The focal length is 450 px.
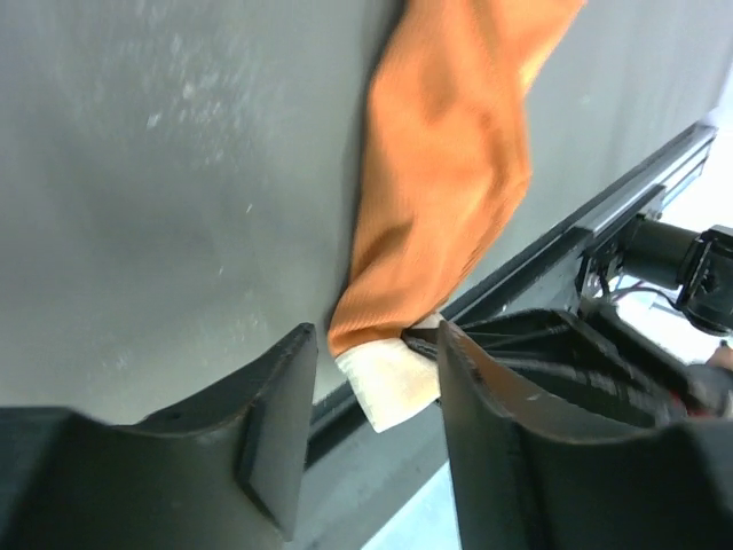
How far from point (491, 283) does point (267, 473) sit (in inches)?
10.54

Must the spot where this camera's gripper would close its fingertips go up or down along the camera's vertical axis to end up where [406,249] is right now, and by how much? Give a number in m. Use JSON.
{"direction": "up", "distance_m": 0.030}

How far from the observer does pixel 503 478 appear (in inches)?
2.74

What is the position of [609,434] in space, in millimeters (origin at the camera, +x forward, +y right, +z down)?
(40, 22, 14)

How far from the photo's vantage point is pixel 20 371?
11.8 cm

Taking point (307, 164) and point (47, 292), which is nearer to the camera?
point (47, 292)

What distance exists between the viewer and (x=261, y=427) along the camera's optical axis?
8.2 cm

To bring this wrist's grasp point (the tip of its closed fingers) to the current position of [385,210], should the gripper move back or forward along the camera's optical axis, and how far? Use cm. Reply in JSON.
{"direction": "forward", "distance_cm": 2.8}

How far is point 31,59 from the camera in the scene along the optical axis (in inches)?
3.79

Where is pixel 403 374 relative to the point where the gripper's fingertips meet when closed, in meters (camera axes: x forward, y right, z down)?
(0.051, 0.013, 0.025)

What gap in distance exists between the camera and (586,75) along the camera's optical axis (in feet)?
0.939

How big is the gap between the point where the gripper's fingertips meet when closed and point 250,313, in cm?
5.0

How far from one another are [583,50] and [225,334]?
0.866 feet

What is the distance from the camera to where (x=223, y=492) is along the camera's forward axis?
0.207 feet

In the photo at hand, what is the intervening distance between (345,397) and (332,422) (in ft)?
0.051

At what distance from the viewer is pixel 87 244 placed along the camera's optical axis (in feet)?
0.387

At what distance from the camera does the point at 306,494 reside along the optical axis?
0.237 metres

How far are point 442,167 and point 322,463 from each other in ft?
0.542

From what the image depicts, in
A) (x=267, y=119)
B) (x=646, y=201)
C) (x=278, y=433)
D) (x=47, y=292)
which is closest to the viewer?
(x=278, y=433)

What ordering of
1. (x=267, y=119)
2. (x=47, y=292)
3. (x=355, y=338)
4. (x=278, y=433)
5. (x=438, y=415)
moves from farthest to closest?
(x=438, y=415), (x=355, y=338), (x=267, y=119), (x=47, y=292), (x=278, y=433)

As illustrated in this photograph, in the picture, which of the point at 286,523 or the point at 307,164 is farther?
the point at 307,164

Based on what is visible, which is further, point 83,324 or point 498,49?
point 498,49

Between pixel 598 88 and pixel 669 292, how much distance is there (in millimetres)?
281

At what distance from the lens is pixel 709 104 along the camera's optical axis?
21.73 inches

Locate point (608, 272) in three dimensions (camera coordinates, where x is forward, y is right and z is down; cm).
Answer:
(43.8, 23.3, -0.4)

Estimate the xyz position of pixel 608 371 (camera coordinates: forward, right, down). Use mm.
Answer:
(177, 94, 38)

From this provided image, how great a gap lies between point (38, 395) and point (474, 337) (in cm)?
17.6
